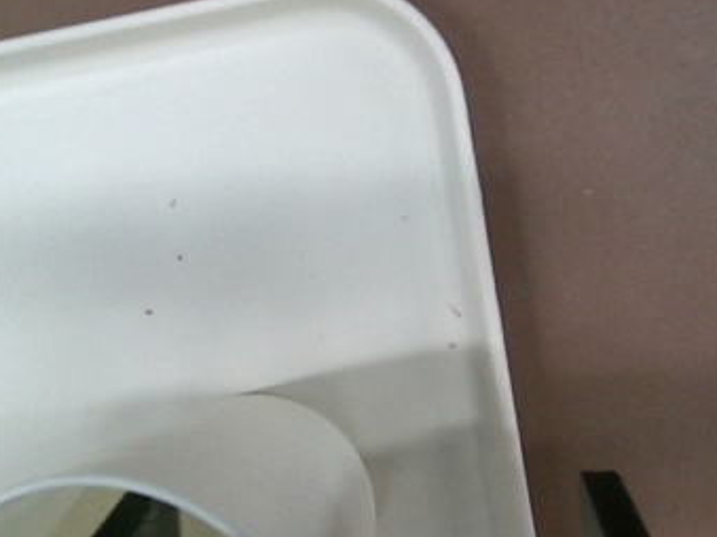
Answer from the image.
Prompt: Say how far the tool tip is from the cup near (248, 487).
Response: 2.7 centimeters.

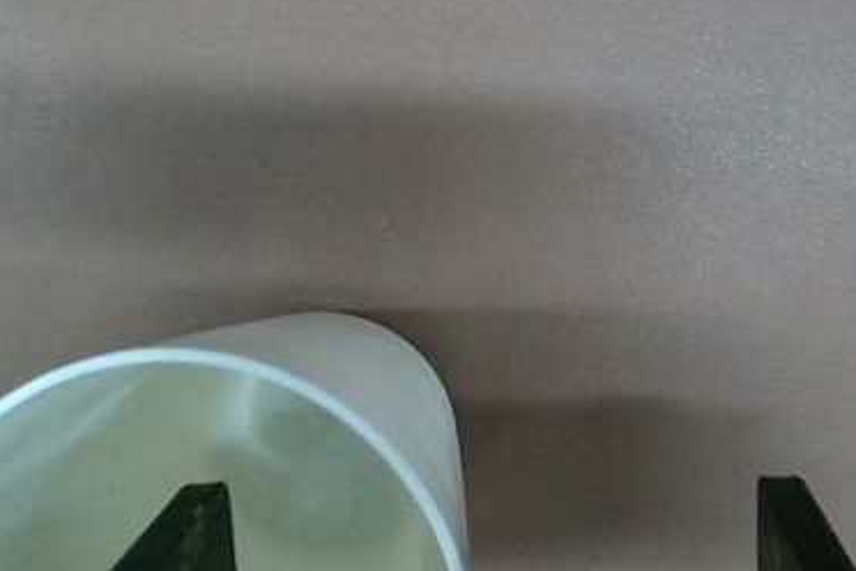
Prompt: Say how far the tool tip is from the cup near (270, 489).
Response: 5.8 centimeters.

